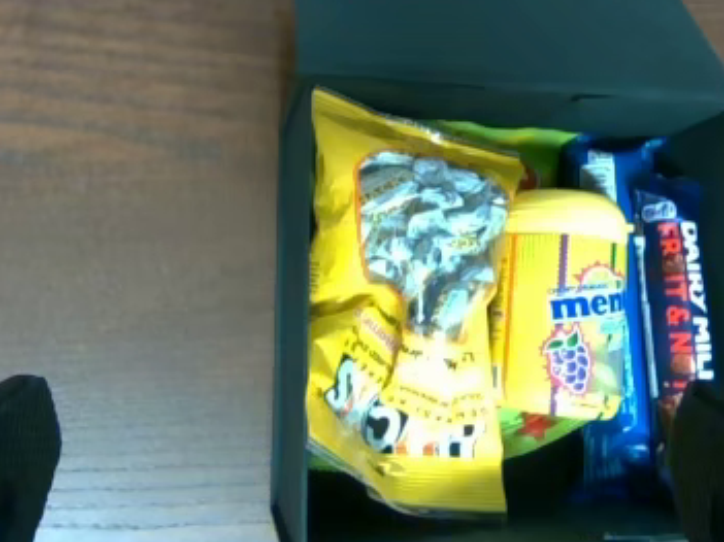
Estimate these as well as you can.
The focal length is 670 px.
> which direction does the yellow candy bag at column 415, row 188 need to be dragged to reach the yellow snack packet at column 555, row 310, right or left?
right
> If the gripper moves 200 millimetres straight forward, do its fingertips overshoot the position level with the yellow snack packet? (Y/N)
Y
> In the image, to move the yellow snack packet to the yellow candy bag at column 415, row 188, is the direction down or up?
up
